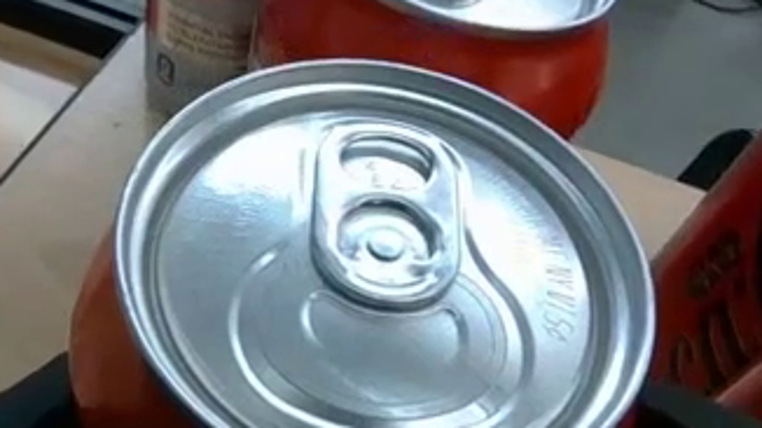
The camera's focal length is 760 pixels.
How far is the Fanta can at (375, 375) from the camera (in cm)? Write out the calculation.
True size ≈ 5.8 cm
Edge pixels: (71, 375), (643, 375)
Size in pixels = 643 - 71 = 572 px
Distance = focal length · true size / size in pixels = 760 · 5.8 / 572 = 7.7 cm
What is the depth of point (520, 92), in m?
0.12
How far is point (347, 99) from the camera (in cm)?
9.0
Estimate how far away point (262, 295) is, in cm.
7.5
